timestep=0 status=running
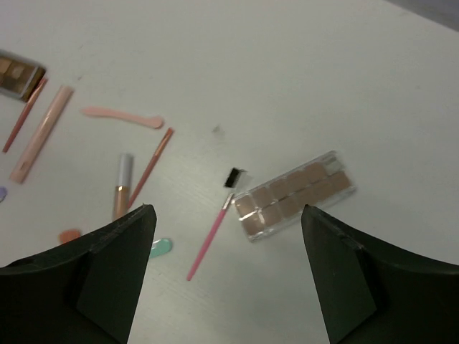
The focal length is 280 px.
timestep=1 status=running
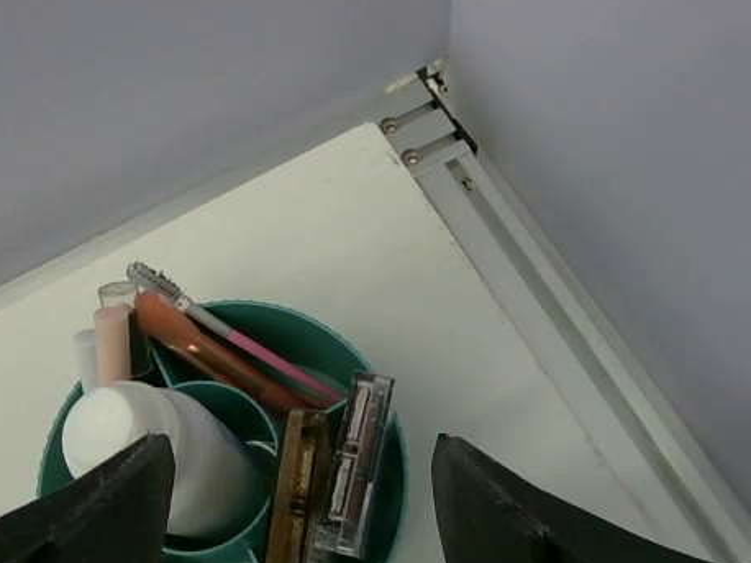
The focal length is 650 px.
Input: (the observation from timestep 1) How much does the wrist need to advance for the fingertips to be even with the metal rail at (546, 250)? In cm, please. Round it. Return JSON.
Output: {"answer_cm": 22}
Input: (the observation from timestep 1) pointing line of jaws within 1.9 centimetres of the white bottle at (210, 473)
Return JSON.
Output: {"answer": false}
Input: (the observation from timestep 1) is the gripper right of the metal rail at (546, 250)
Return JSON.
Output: {"answer": false}
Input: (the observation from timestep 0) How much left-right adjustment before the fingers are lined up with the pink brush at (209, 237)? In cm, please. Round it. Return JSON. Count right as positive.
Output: {"right_cm": -2}
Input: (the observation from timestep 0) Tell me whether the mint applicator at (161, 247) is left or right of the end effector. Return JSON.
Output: {"answer": "left"}
